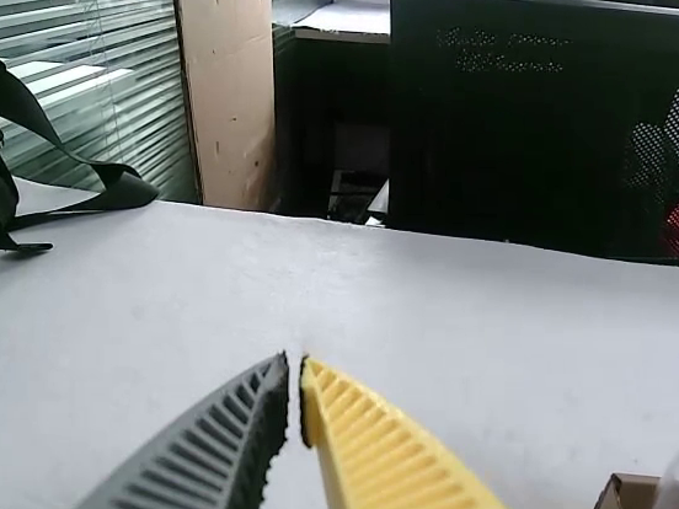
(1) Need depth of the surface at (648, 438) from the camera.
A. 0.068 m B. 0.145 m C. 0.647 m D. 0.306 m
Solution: D
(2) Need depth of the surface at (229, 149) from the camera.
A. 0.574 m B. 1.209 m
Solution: B
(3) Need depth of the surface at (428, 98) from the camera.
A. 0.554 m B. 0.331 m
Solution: A
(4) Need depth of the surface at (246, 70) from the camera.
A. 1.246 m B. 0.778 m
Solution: A
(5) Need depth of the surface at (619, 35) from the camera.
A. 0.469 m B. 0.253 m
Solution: A
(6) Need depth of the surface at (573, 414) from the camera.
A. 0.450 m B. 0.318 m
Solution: B
